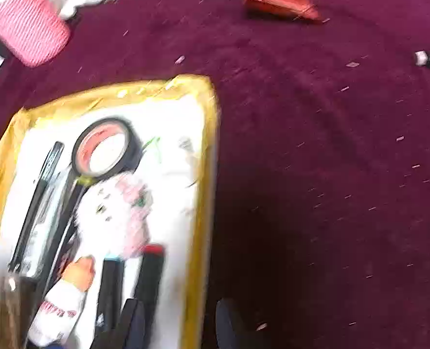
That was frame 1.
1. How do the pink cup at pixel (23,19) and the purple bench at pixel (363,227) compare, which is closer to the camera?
Depth-wise, of the pink cup at pixel (23,19) and the purple bench at pixel (363,227), the nearer is the purple bench.
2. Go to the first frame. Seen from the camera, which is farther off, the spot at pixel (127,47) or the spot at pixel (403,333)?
Between the spot at pixel (127,47) and the spot at pixel (403,333), the object deeper in the scene is the spot at pixel (127,47).
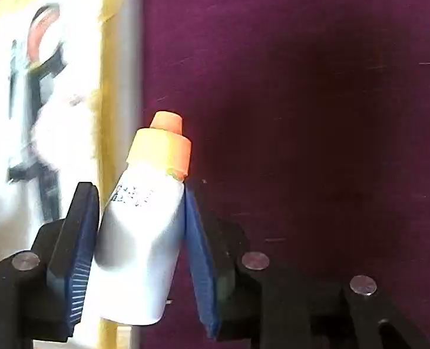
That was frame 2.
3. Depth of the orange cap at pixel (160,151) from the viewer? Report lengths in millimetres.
The range from the camera to the orange cap at pixel (160,151) is 115 mm.
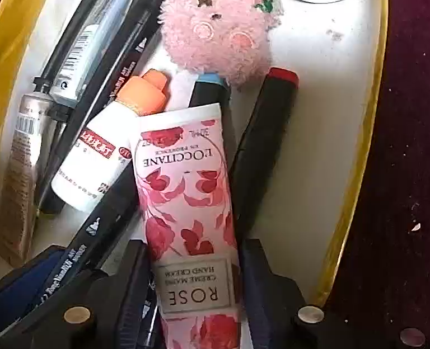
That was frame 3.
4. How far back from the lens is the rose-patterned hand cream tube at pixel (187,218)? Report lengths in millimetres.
The estimated depth of the rose-patterned hand cream tube at pixel (187,218) from the camera is 118 mm.
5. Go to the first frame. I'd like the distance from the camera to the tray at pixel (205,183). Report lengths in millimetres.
From the lens, the tray at pixel (205,183) is about 171 mm away.
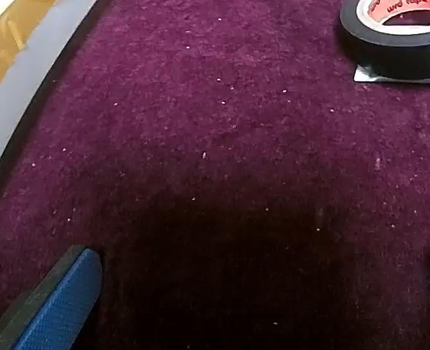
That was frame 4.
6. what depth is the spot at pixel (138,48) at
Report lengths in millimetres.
Measured from the camera, the spot at pixel (138,48) is 163 mm away.
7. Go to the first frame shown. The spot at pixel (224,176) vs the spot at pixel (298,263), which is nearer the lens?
Measured from the camera, the closer of the spot at pixel (224,176) and the spot at pixel (298,263) is the spot at pixel (298,263).
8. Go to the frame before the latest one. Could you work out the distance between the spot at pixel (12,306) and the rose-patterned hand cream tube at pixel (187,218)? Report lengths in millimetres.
The 3D distance between the spot at pixel (12,306) and the rose-patterned hand cream tube at pixel (187,218) comes to 83 mm.
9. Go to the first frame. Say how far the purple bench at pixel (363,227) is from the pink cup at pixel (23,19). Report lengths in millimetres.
The distance from the purple bench at pixel (363,227) to the pink cup at pixel (23,19) is 411 mm.
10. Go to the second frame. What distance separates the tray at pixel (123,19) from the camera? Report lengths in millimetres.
From where the picture was taken, the tray at pixel (123,19) is about 205 mm away.
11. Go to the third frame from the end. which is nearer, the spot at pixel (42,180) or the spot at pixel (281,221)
Comparing how far the spot at pixel (42,180) and the spot at pixel (281,221) are from the camera, the nearer is the spot at pixel (281,221).
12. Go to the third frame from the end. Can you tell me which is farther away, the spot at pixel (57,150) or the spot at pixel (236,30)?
Comparing how far the spot at pixel (57,150) and the spot at pixel (236,30) are from the camera, the farther is the spot at pixel (57,150).
